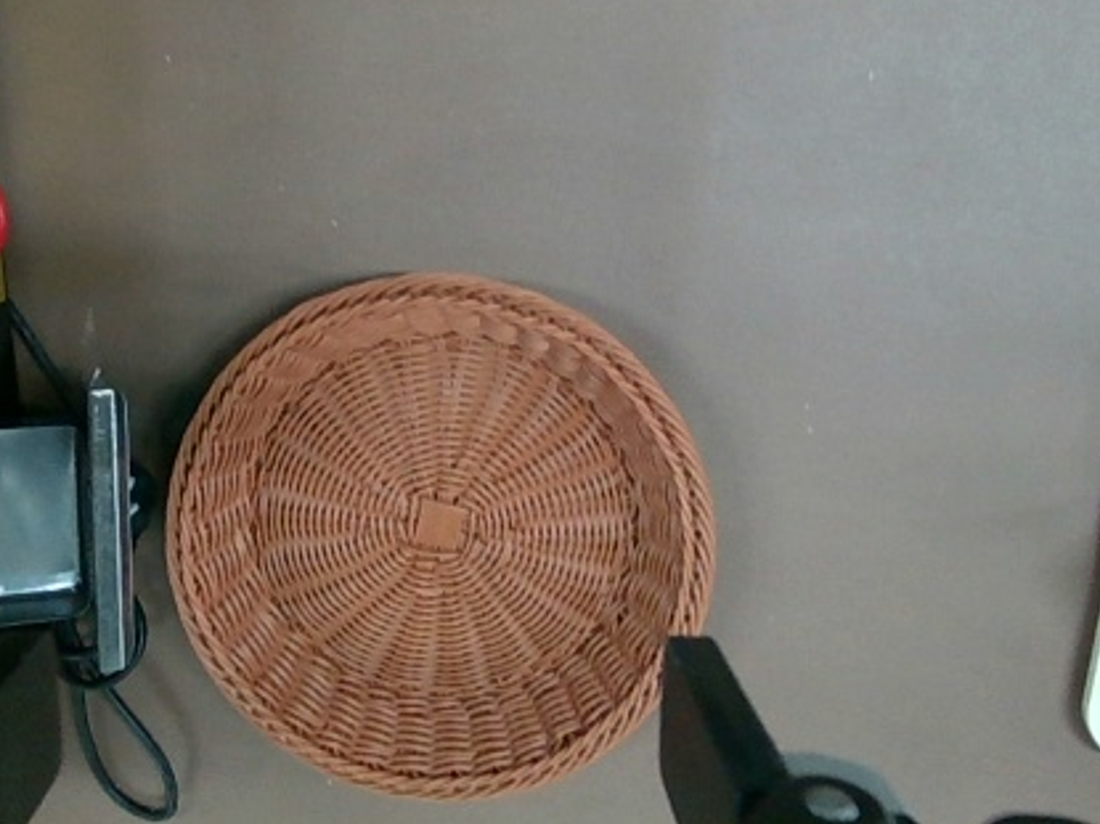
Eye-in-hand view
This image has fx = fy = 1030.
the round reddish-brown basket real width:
11.3 inches
